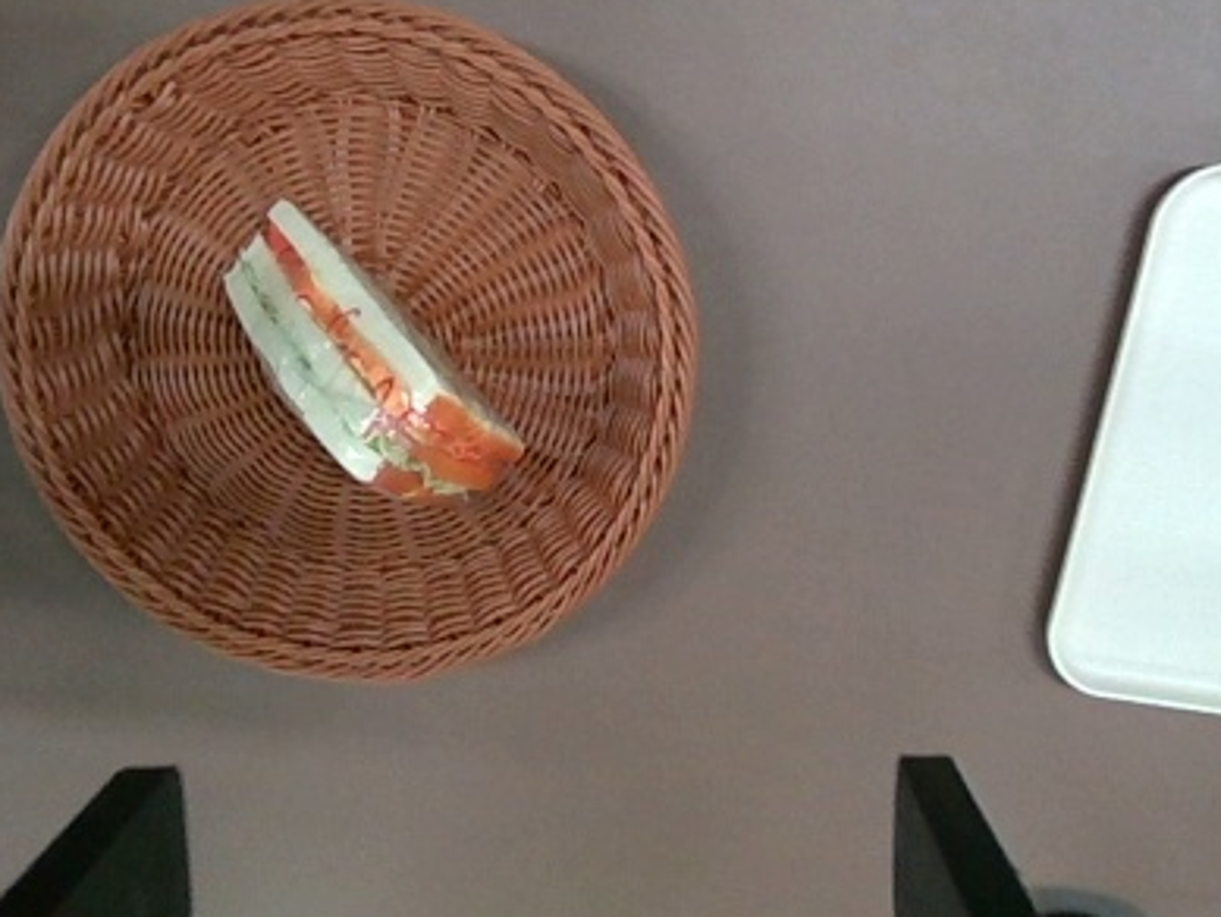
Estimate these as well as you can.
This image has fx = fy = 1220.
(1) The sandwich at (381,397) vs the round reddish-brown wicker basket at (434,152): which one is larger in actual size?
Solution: The round reddish-brown wicker basket.
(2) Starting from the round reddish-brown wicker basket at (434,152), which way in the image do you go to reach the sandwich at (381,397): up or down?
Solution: Down.
